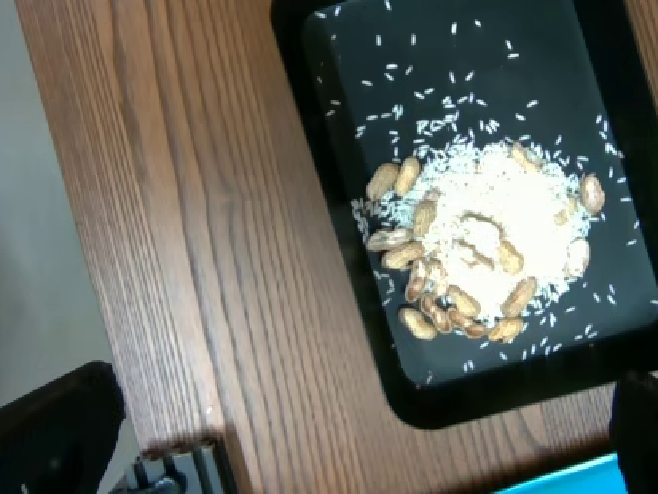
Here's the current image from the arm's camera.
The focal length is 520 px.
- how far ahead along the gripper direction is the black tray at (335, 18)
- about 274 millimeters
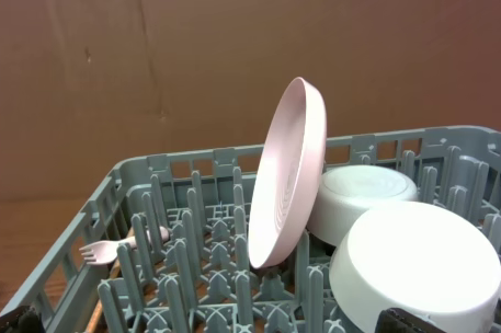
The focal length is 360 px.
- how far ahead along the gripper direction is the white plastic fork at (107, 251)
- about 241 millimeters
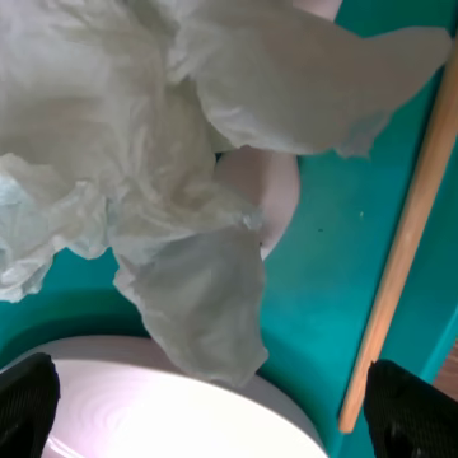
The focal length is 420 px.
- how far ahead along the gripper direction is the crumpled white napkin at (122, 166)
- about 16 millimeters
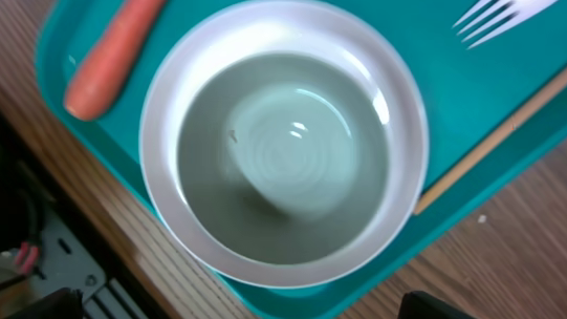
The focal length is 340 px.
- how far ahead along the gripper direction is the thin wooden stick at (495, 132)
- about 122 millimeters
